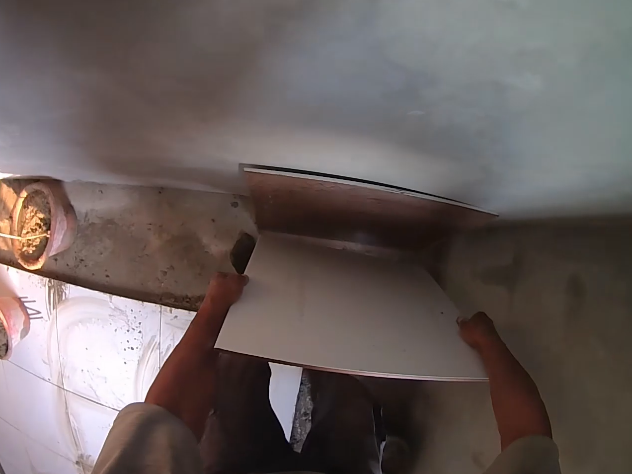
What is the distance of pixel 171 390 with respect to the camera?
1.042ft

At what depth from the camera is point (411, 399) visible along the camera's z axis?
41.68 inches

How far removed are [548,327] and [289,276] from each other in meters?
0.58

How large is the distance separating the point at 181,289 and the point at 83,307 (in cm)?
43.7

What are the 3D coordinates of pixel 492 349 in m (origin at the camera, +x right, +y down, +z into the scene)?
(0.320, 0.194, 0.455)

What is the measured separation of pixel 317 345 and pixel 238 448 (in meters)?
0.27

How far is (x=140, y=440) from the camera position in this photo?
7.91 inches

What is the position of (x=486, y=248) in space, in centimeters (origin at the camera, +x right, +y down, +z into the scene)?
(47.2, 2.5, 75.0)

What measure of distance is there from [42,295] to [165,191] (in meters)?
0.73

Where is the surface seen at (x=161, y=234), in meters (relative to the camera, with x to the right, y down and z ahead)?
(-0.526, -0.013, 0.951)

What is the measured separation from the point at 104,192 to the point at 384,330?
1055 mm

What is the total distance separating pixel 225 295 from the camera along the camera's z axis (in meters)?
0.48

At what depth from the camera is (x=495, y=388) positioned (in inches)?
14.97

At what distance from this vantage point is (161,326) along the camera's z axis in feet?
3.00

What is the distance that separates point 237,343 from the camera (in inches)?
15.72

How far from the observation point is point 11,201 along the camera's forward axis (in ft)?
2.91

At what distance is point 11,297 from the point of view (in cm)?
80.8
